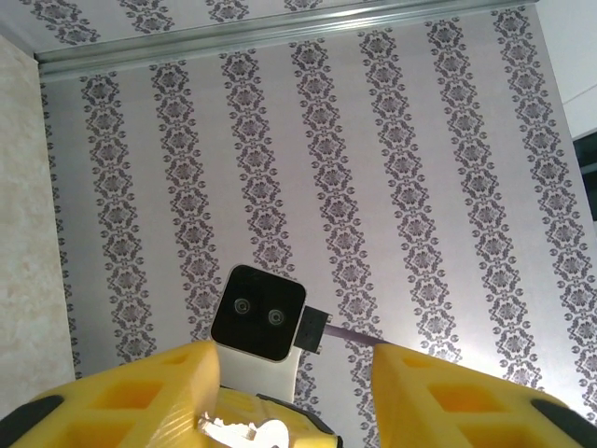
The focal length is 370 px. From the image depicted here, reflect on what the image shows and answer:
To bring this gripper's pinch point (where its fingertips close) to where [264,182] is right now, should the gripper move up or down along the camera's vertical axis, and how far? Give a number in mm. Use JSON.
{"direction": "up", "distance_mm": 116}

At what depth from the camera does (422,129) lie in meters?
0.69

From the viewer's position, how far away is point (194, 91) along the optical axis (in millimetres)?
691

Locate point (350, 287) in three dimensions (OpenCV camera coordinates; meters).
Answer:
(0.105, 0.110, 0.665)

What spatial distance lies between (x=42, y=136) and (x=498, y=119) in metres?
0.81

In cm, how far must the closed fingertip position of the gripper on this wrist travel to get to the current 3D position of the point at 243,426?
2.3

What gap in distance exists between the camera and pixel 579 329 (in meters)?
0.66

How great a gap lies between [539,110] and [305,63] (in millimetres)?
459

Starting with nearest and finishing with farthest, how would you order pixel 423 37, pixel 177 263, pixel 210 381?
pixel 210 381, pixel 177 263, pixel 423 37

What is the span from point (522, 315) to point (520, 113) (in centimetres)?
38.2

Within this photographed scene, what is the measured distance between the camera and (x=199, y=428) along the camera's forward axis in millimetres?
74

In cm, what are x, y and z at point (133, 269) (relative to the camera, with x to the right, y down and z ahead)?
(-28.5, 7.6, 65.9)

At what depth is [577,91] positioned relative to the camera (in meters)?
0.74

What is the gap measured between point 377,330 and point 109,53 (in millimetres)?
706

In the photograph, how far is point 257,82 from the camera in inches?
27.34

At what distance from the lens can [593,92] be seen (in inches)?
28.52

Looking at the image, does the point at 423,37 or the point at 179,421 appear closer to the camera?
the point at 179,421

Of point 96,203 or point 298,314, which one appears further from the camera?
point 96,203

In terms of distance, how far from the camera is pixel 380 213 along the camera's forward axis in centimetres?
67.7

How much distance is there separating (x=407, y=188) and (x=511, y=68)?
31.7 centimetres

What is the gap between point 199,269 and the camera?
662 mm

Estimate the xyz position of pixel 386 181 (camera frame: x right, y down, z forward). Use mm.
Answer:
(175, -85, 682)

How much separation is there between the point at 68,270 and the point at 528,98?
915 mm

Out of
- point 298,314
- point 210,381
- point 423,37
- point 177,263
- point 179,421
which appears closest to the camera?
point 179,421

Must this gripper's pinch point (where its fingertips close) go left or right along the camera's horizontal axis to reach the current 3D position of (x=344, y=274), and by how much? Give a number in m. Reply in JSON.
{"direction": "right", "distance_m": 0.094}

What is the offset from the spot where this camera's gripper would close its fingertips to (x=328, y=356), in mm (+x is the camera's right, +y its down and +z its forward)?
(65, 196, 562)
